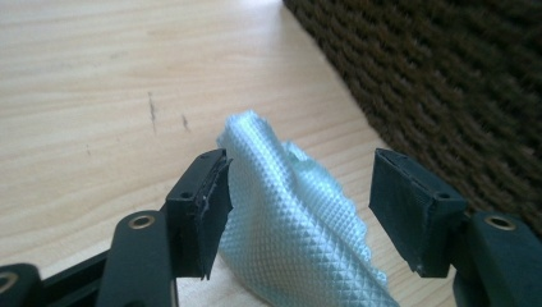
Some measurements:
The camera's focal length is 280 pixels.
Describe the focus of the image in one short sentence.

The image is somewhat soft and slightly blurry overall.

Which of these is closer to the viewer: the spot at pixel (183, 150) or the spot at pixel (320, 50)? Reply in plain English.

From the camera's viewpoint, the closer of the spot at pixel (183, 150) and the spot at pixel (320, 50) is the spot at pixel (183, 150).

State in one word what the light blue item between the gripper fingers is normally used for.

Wiping

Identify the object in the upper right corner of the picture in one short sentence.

It is a dark brown item with a woven texture, like a basket or mat.

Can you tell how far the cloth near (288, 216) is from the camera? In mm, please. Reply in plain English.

The camera depth at the cloth near (288, 216) is 103 millimetres.

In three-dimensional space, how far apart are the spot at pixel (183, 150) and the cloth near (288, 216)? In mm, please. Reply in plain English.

A straight line from the spot at pixel (183, 150) to the cloth near (288, 216) would be 107 millimetres long.

